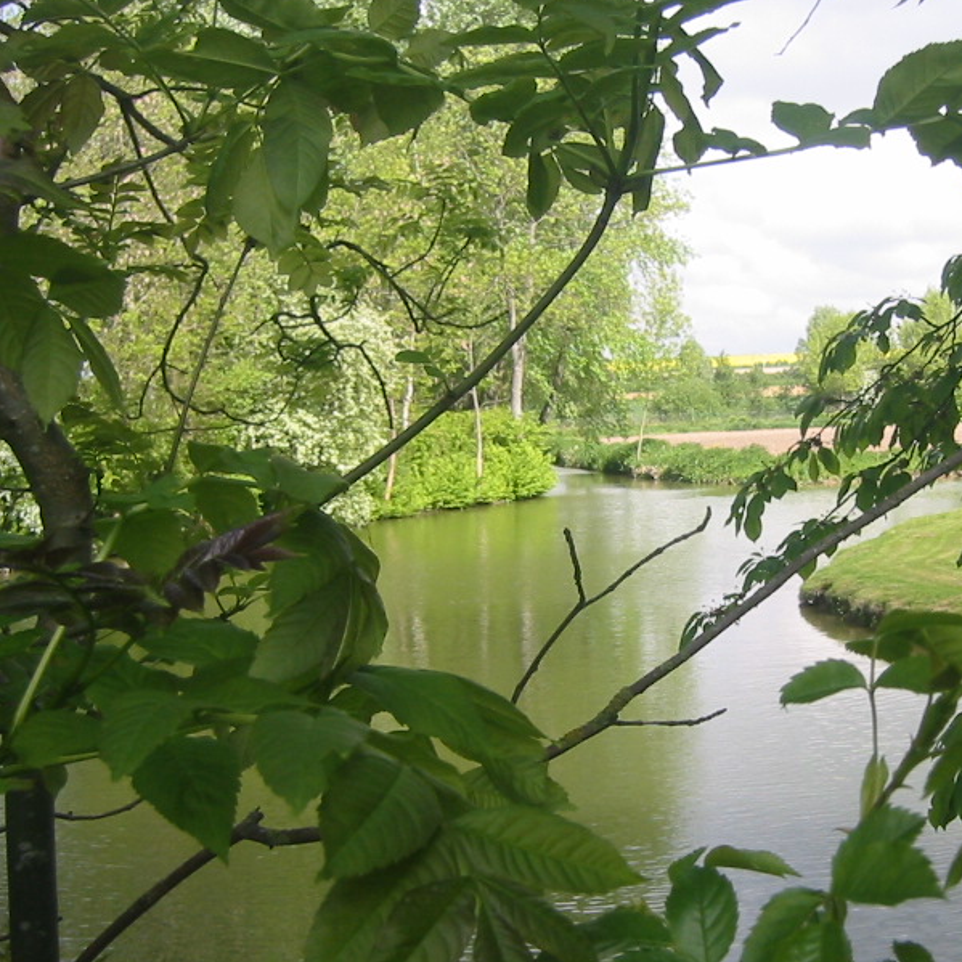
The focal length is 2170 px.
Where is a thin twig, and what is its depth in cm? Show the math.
Position in the image: (501, 342)
Endpoints: (347, 487), (620, 190)
Size in the image = √((620 - 347)² + (487 - 190)²) = 403 px
True size ≈ 45.2 cm
Depth = focal length · true size / size in the image = 2170 · 45.2 / 403 = 243.4 cm
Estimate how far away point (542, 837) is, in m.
2.219
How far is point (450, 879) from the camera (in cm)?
221.6
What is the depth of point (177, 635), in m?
2.286
